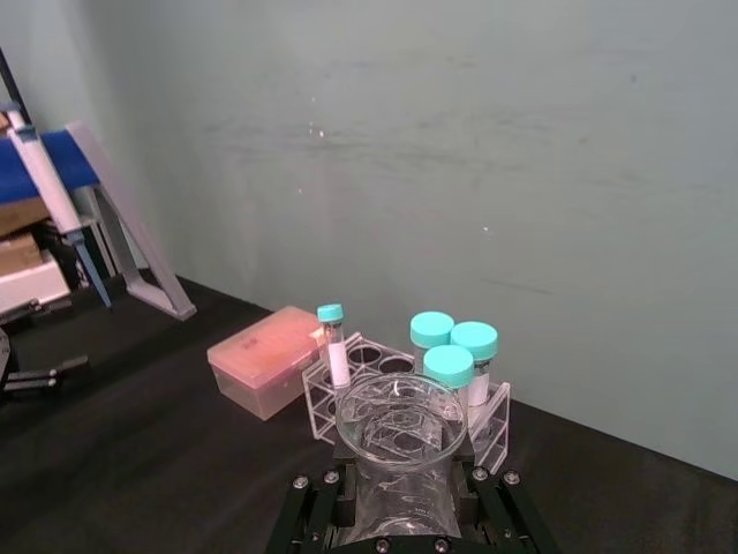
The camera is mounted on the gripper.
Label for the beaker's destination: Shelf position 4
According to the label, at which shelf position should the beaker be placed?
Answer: Shelf position 4.
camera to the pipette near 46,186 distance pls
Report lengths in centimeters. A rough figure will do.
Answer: Its depth is about 51 cm.
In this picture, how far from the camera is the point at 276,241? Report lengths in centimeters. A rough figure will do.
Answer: I'd estimate 105 cm.
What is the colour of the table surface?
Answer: Black.
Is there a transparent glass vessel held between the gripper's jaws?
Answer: Yes, there is.
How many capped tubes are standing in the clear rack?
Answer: Four tubes.
